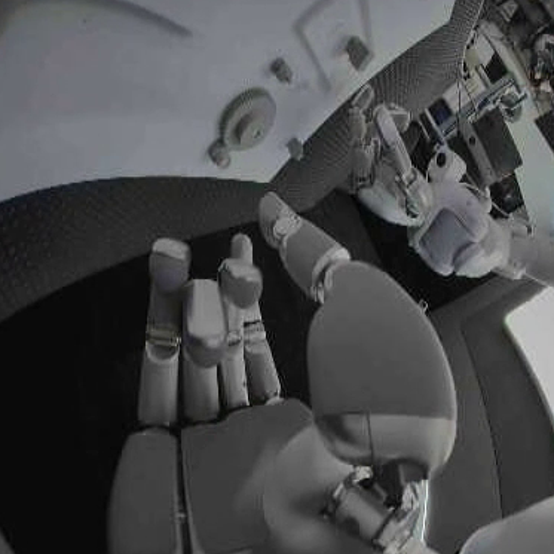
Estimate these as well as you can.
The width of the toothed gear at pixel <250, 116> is 56 millimeters.
